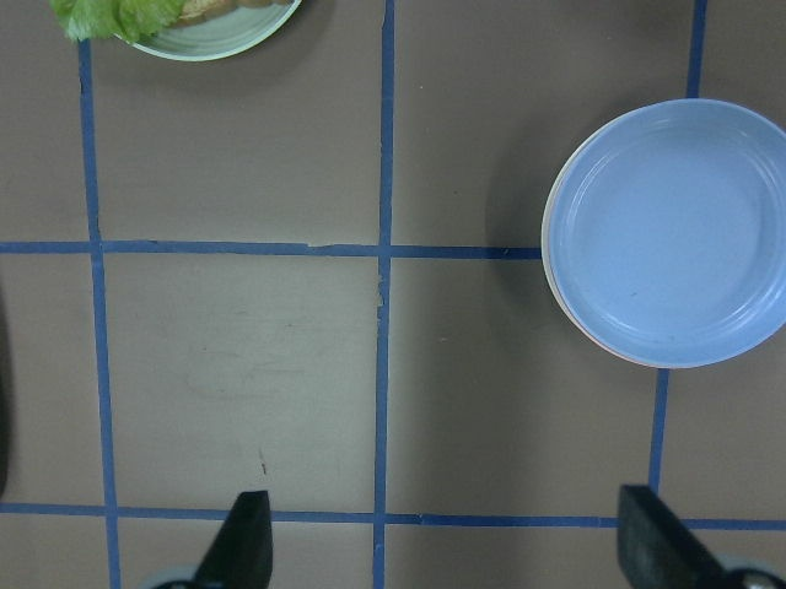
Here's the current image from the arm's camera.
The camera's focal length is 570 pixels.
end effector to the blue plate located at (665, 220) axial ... 31.4 centimetres.
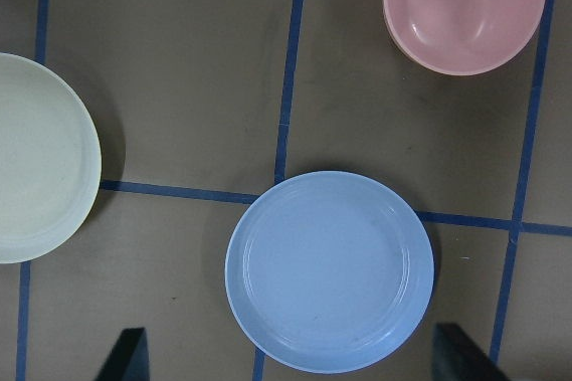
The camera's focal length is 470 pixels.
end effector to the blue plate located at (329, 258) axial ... 30.2 centimetres.
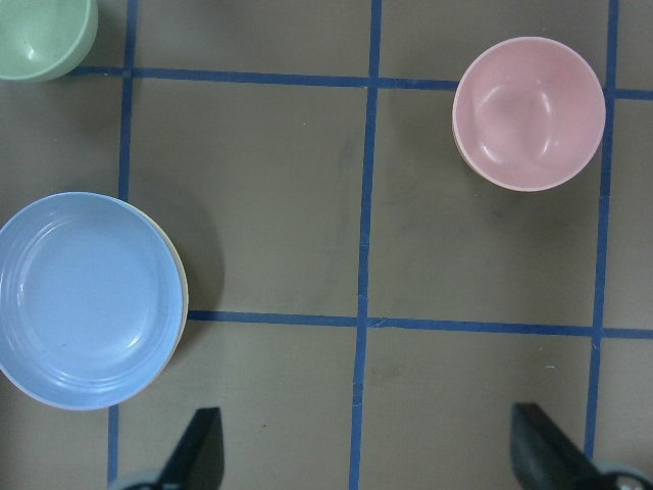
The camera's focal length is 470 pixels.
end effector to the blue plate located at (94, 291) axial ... 30.9 centimetres.
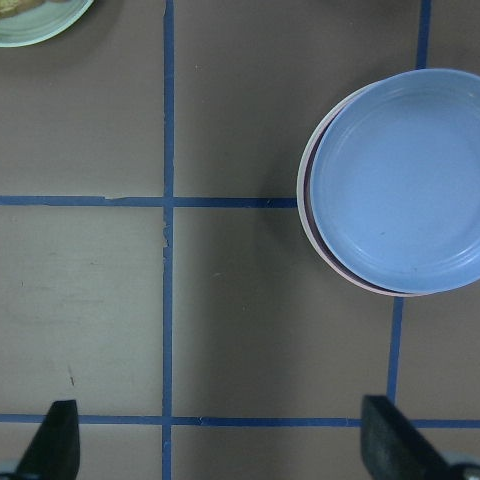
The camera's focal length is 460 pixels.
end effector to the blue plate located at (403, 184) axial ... 31.0 centimetres.
